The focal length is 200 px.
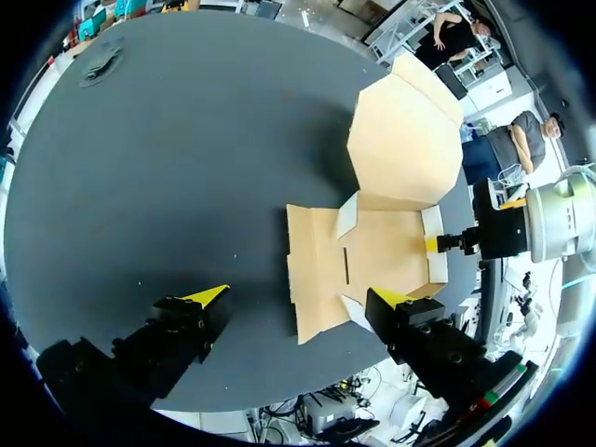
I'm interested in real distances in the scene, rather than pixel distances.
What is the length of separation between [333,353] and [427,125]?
29.7 cm

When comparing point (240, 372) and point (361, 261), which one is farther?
point (361, 261)

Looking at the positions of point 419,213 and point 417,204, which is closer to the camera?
point 417,204

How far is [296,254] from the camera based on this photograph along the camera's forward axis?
190 mm

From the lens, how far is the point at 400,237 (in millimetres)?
269

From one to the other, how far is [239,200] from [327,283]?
12.5 centimetres

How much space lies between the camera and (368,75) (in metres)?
0.350

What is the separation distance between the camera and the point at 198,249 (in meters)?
0.159

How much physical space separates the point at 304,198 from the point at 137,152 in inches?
7.59

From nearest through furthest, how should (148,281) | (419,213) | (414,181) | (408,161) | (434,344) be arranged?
(434,344)
(148,281)
(408,161)
(414,181)
(419,213)

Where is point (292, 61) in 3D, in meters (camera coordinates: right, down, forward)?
(-0.011, -0.268, 0.258)

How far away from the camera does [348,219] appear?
0.206m

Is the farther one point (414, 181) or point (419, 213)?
point (419, 213)

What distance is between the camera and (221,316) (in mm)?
93

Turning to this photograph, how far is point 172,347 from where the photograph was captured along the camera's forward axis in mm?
48

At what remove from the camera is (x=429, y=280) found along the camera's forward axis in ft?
0.938

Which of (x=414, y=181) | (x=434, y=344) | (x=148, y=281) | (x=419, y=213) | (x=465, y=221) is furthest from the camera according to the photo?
(x=465, y=221)

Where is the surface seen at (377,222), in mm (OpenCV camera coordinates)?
(106, 5, 252)

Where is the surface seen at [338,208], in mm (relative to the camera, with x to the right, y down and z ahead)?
(46, -13, 231)

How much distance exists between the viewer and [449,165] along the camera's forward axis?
0.234m

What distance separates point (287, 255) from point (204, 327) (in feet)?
0.413

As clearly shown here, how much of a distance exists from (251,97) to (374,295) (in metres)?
0.250

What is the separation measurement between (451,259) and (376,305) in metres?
0.403
